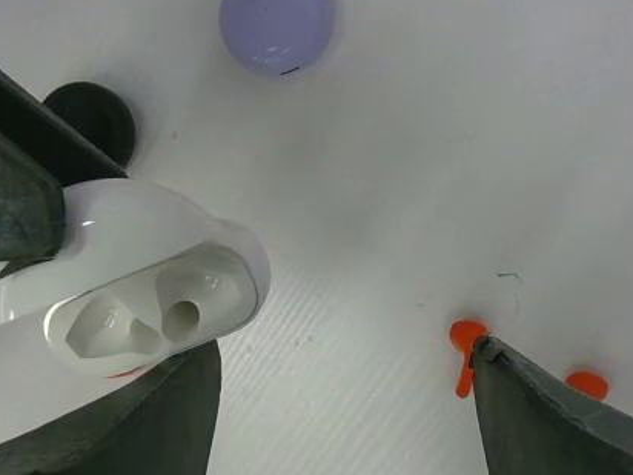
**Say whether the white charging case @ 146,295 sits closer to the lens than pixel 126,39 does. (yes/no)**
yes

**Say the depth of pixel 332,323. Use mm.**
approx. 266 millimeters

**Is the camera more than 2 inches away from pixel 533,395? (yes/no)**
yes

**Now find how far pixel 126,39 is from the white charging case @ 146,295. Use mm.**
approx. 219 millimeters

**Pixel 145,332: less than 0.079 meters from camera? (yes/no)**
no

